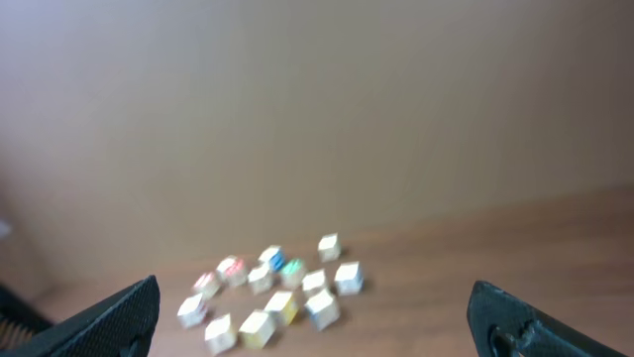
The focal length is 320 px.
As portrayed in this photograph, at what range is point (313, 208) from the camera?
0.663 metres

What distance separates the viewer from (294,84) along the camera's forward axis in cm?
58.7

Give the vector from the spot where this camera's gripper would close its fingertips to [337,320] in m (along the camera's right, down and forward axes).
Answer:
(0.031, 0.155, 0.332)

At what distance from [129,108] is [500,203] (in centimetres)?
76.1

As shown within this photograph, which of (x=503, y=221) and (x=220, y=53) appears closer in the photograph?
(x=503, y=221)

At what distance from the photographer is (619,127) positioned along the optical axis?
1.641 ft

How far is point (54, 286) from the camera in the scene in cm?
91.5

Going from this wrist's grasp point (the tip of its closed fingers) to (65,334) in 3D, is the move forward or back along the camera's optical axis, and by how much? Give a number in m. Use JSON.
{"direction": "back", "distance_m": 0.033}

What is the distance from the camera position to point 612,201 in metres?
0.483

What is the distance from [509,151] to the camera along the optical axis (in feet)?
1.792

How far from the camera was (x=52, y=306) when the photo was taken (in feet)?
2.562

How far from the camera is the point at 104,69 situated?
2.152ft

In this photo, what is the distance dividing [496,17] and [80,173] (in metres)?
0.913

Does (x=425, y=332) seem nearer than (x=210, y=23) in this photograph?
Yes

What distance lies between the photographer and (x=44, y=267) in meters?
0.901

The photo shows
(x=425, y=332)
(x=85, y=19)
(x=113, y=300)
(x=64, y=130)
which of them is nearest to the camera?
(x=113, y=300)

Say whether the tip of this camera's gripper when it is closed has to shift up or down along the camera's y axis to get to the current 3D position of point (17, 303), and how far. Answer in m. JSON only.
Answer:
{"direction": "down", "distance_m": 0.057}

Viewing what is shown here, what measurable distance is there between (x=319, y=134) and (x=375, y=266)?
25.8 centimetres

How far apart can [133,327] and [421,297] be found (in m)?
0.402

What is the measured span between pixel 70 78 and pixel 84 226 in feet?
1.218

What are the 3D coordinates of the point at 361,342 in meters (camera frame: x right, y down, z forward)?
(0.056, 0.195, 0.379)

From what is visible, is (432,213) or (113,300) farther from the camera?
(432,213)

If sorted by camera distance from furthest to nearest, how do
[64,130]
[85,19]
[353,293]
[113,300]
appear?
[64,130] > [85,19] > [353,293] > [113,300]

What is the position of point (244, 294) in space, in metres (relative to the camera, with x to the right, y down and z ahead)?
(-0.122, 0.203, 0.561)

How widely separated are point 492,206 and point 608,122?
21.3 centimetres

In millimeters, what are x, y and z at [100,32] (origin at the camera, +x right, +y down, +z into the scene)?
(-423, -288, 630)

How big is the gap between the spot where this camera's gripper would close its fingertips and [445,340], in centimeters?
32.0
